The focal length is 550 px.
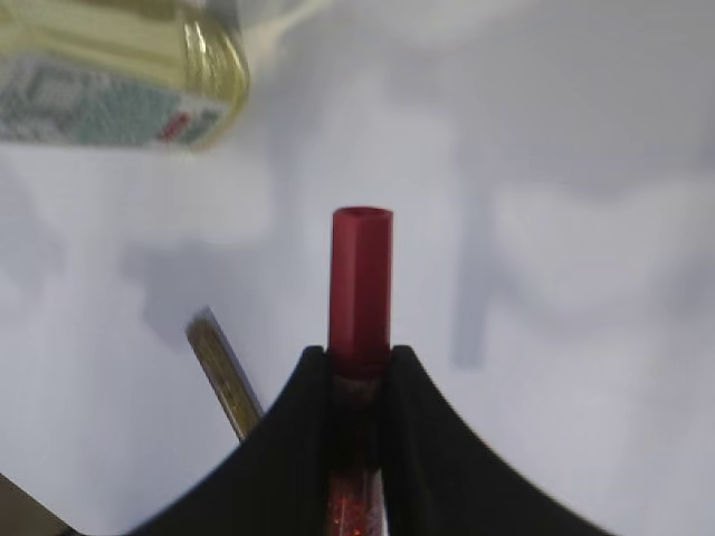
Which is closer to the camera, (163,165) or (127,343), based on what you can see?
(163,165)

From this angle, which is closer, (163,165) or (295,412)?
(295,412)

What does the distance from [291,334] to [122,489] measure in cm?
17.9

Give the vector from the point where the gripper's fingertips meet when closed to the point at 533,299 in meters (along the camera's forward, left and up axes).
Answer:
(0.106, -0.073, 0.004)

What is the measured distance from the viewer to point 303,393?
0.094 meters

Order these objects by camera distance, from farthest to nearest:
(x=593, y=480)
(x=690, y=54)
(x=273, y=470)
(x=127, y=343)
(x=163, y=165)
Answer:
(x=127, y=343)
(x=163, y=165)
(x=593, y=480)
(x=690, y=54)
(x=273, y=470)

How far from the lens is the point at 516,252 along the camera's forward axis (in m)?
0.228

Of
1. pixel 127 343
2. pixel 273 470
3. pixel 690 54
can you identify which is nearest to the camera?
pixel 273 470

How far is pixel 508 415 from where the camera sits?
239 mm

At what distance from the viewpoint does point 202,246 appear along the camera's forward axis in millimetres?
300

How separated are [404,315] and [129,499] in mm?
237

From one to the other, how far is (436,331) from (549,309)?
50mm

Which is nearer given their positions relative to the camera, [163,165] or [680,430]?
[680,430]

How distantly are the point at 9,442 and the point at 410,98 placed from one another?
390 millimetres

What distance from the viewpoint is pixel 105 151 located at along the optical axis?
12.65 inches

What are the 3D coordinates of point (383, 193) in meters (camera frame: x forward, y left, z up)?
(0.250, -0.011, 0.025)

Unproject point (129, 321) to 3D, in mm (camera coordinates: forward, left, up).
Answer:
(334, 140, -45)

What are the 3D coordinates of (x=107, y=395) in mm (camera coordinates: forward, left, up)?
(352, 161, -95)

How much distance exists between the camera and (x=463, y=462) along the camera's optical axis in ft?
0.245

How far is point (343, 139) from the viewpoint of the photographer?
0.833ft

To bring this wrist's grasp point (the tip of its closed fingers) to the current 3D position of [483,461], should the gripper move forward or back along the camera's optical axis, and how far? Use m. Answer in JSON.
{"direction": "back", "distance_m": 0.046}

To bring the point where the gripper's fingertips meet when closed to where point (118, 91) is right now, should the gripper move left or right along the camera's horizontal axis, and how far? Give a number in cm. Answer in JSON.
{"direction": "left", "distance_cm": 9.1}

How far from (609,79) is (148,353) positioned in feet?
0.927

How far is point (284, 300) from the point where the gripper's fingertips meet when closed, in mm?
165

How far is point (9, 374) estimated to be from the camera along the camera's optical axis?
39.7 centimetres

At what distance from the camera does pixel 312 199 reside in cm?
26.6
